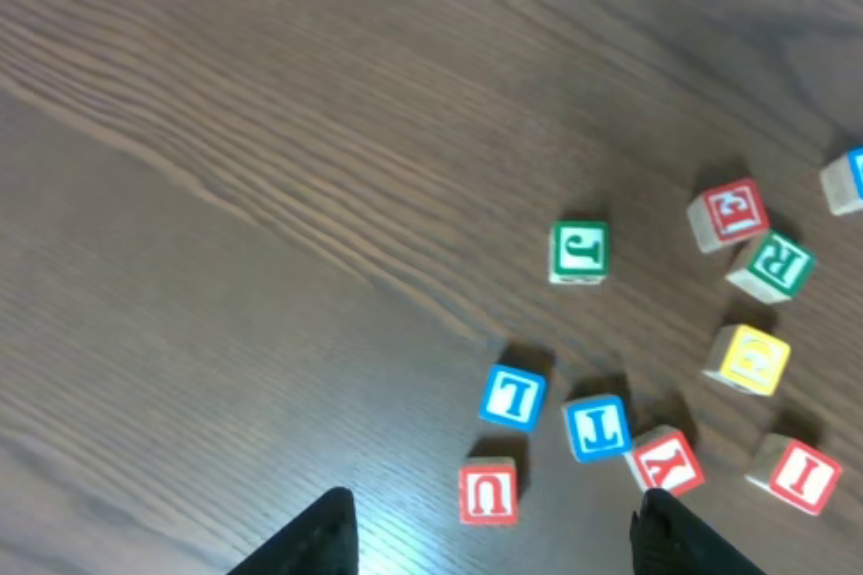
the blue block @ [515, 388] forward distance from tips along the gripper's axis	19.2 centimetres
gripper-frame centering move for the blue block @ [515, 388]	1.4 centimetres right; 9.8 centimetres down
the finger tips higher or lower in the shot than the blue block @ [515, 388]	lower
